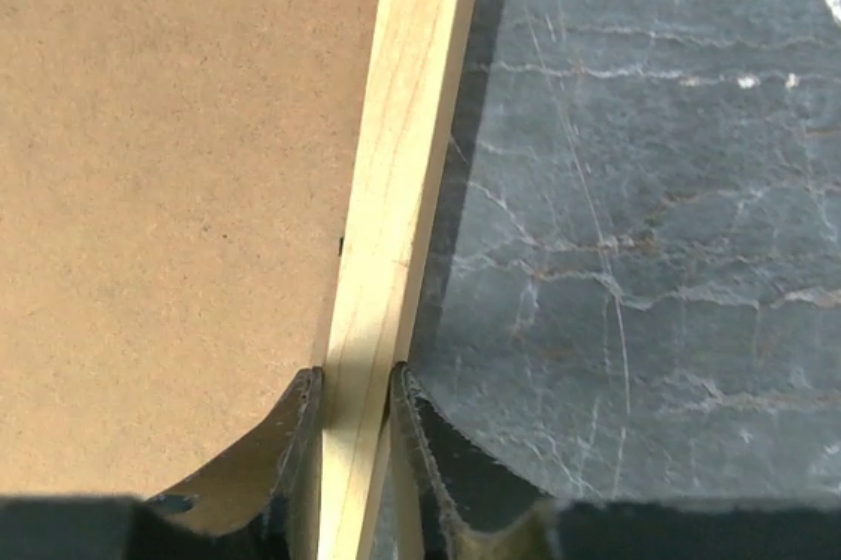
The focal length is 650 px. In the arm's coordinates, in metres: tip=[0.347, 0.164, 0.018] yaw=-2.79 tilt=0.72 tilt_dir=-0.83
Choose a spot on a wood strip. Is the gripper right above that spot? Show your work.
Wood strip: at (384, 333)
Spot straight below the gripper: (361, 380)
Offset right in the image ~ 0.006 m
Offset up in the image ~ 0.012 m
Image right, in the arm's axes = (cos(yaw), sin(yaw)) = (cos(-2.79), sin(-2.79)) = (-0.939, -0.344)
Image up, in the arm's axes = (-sin(yaw), cos(yaw)) = (0.344, -0.939)
Move = offset right * image right + offset up * image up = 0.006 * (-0.939, -0.344) + 0.012 * (0.344, -0.939) = (-0.002, -0.013) m
Target = tip + move = (0.347, 0.164) + (-0.002, -0.013) = (0.345, 0.151) m
Distance to move = sqrt((-0.002)**2 + (-0.013)**2) = 0.013 m
Lined up (within 0.02 m)? 0.013 < 0.02, so yes
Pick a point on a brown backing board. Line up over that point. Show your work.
Brown backing board: at (45, 127)
Spot straight below the gripper: (361, 380)
Offset right in the image ~ -0.084 m
Offset up in the image ~ 0.059 m
Image right, in the arm's axes = (cos(yaw), sin(yaw)) = (cos(-2.79), sin(-2.79)) = (-0.939, -0.344)
Image up, in the arm's axes = (-sin(yaw), cos(yaw)) = (0.344, -0.939)
Move = offset right * image right + offset up * image up = -0.084 * (-0.939, -0.344) + 0.059 * (0.344, -0.939) = (0.099, -0.027) m
Target = tip + move = (0.347, 0.164) + (0.099, -0.027) = (0.446, 0.137) m
Distance to move = sqrt(0.099**2 + (-0.027)**2) = 0.103 m
Already lined up (within 0.02 m)? 0.103 >= 0.02, so no
